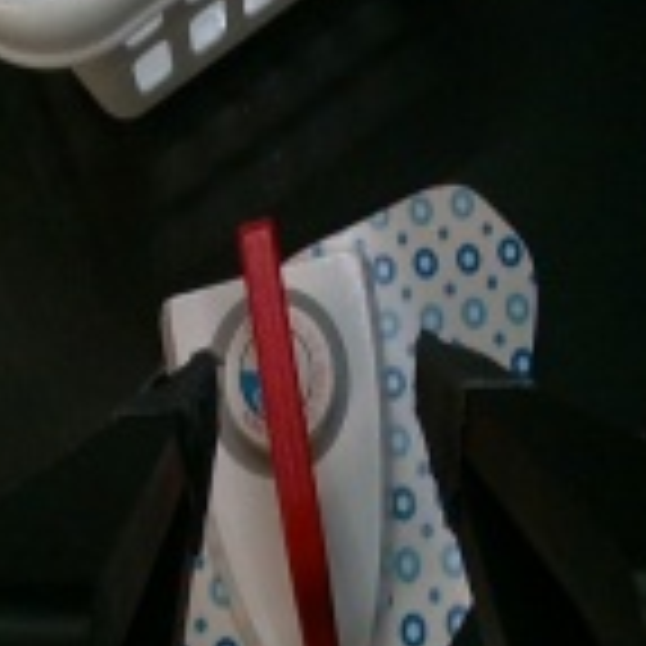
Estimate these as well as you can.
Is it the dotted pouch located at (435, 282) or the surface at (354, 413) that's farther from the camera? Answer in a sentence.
Between the dotted pouch located at (435, 282) and the surface at (354, 413), the more distant from the lens is the dotted pouch located at (435, 282).
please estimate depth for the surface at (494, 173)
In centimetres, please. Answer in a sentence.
Relative to the camera, the surface at (494, 173) sits at a depth of 32.1 cm.
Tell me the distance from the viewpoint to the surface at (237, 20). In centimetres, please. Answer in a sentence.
Looking through the camera, the surface at (237, 20) is about 30.2 cm away.
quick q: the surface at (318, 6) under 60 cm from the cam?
yep
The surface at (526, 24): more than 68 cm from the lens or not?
nope
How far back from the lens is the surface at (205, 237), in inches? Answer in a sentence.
From the lens, the surface at (205, 237) is about 12.2 in away.
